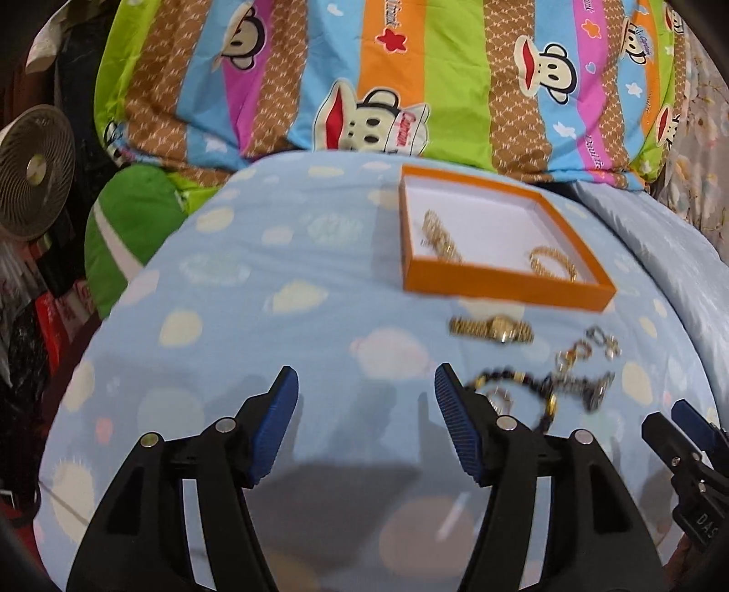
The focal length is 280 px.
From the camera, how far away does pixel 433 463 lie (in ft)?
0.391

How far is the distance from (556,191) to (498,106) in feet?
0.732

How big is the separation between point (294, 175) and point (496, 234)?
27.3 cm

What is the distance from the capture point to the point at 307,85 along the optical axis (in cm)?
42.8

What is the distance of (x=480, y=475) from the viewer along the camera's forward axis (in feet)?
0.205

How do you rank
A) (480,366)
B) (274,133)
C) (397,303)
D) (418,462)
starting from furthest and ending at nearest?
(274,133), (397,303), (480,366), (418,462)

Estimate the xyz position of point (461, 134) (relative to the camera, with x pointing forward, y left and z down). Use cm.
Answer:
(45.6, -18.9, -31.3)

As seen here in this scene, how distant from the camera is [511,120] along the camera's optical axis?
0.453 m

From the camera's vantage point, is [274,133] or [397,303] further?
[274,133]

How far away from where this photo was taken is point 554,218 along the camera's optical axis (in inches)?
11.42

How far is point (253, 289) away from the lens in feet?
0.645

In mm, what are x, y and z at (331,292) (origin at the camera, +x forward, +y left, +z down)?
(199, 24, -2)

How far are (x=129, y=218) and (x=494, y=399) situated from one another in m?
0.567

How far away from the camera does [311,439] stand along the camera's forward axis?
4.94 inches

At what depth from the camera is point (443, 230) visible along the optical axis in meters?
0.245

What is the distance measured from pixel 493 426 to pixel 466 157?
49.0 centimetres

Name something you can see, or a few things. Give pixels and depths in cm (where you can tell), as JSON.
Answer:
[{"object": "gold bangle", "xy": [553, 264]}, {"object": "gold chain", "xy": [436, 236]}, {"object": "striped monkey-print quilt", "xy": [410, 81], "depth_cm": 42.2}]

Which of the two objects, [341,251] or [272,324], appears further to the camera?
[341,251]
